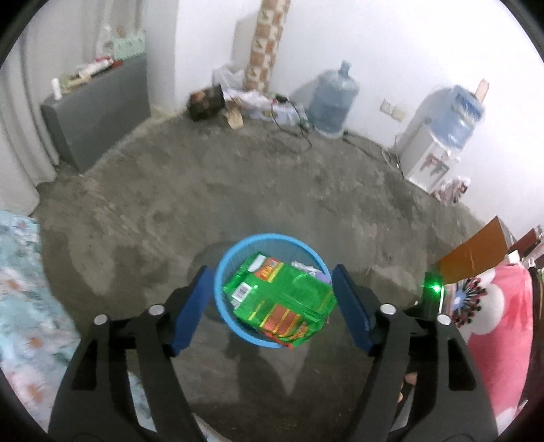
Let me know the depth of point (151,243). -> approx. 60.6 centimetres
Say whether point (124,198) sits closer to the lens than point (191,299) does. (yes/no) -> no
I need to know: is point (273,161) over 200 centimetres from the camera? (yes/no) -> no
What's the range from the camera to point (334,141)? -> approx. 118.9 centimetres
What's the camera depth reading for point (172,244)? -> approx. 62.3 centimetres
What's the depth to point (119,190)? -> approx. 68.6 centimetres
